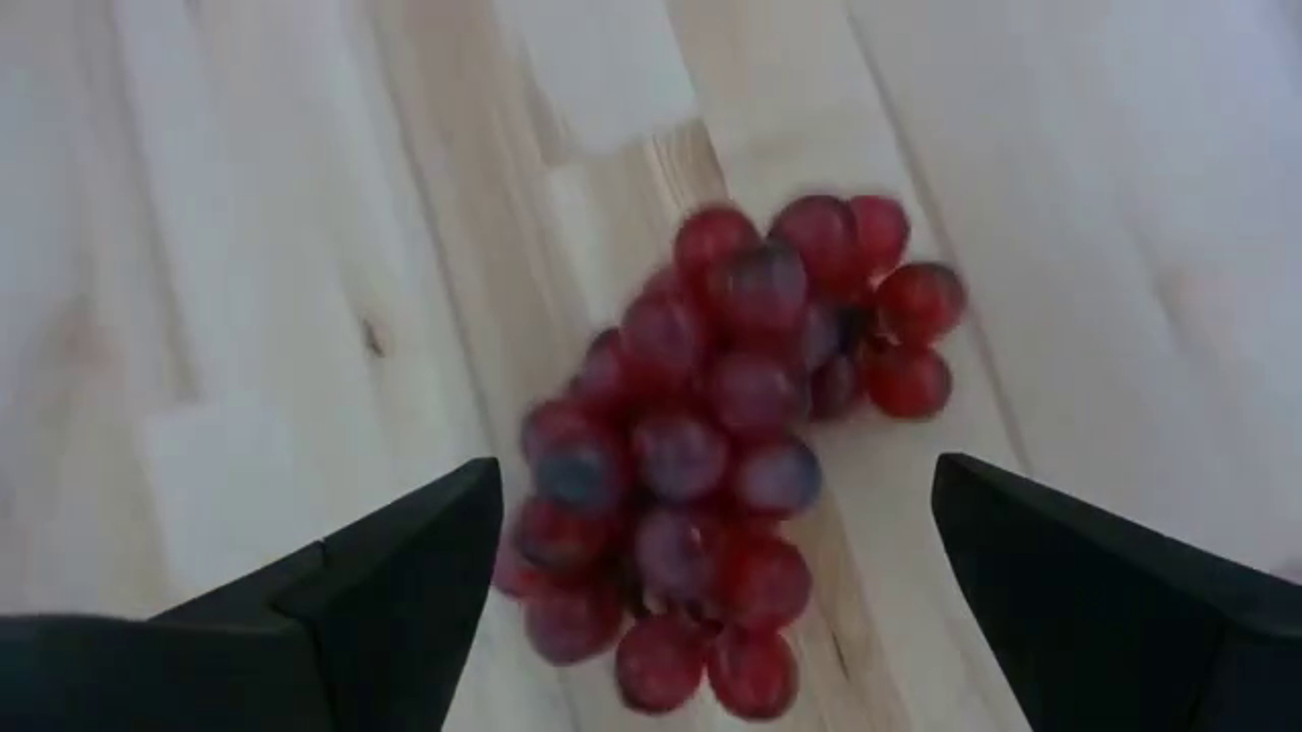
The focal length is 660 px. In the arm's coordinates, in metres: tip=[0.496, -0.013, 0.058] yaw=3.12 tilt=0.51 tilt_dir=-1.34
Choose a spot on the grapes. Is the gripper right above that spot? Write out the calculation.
Grapes: at (723, 478)
Where the gripper would land: (720, 485)
Gap right in the picture ≈ 0.000 m
Gap up in the picture ≈ 0.001 m
Picture right, in the arm's axes = (cos(yaw), sin(yaw)) = (cos(3.12), sin(3.12)) = (-1.000, 0.022)
Picture up, in the arm's axes = (-sin(yaw), cos(yaw)) = (-0.022, -1.000)
Move = gap right × picture right + gap up × picture up = 0.000 × (-1.000, 0.022) + 0.001 × (-0.022, -1.000) = (0.000, -0.001) m
New position = tip + move = (0.496, -0.013) + (0.000, -0.001) = (0.496, -0.014) m
Length of the move = √(0.000² + (-0.001)²) = 0.001 m
Lined up (within 0.02 m)? 0.001 < 0.02, so yes
